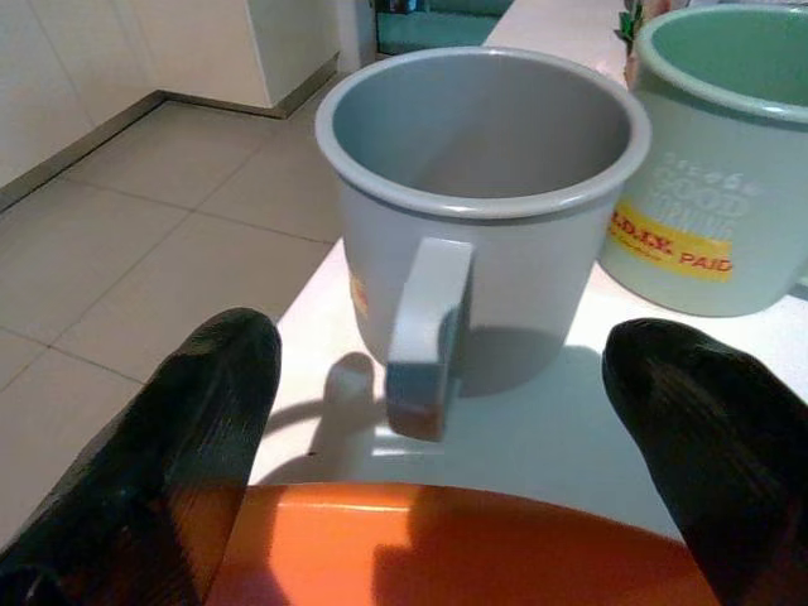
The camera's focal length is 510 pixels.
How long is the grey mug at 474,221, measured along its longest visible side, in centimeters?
It measures roughly 10.4 centimeters.
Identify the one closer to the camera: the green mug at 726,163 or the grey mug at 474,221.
The grey mug is closer to the camera.
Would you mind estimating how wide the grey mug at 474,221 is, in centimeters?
It's about 7.0 centimeters across.
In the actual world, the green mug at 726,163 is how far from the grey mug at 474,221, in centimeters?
It's about 8.4 centimeters.
